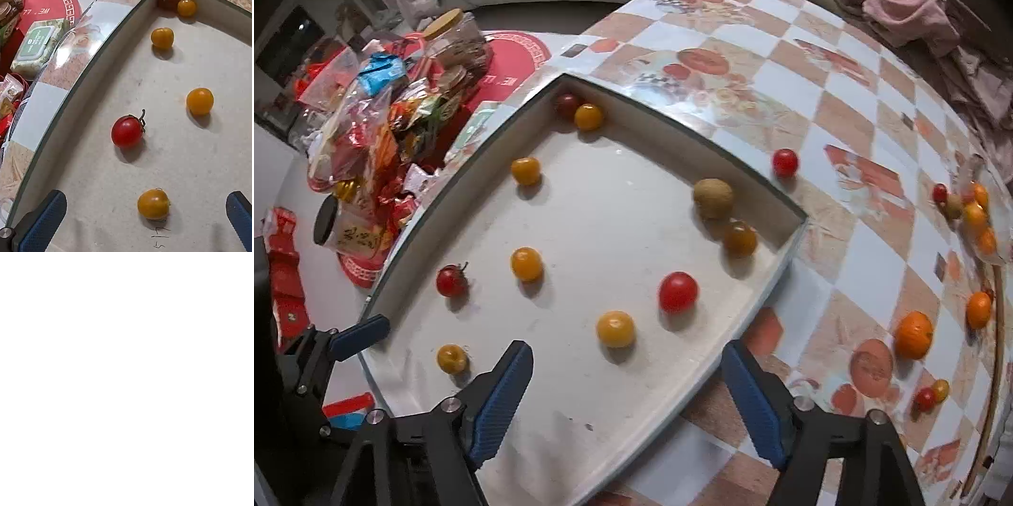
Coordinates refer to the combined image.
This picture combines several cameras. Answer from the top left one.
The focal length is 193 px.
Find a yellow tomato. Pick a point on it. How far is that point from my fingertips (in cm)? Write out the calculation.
Where the fingertips would meet: at (145, 186), depth ≈ 13.1 cm
Yellow tomato: at (154, 204), depth ≈ 11.9 cm
Ahead = object depth − fingertip depth = 11.9 − 13.1 = -1.2 cm
Right of the fingertips ≈ 0.6 cm
Down from the fingertips ≈ 0.9 cm
Straight-line distance = √(ahead² + right² + down²) = √((-1.2)² + 0.6² + 0.9²) = 1.6 cm
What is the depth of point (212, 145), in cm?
15.0
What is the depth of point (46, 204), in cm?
8.4
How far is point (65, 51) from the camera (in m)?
0.172
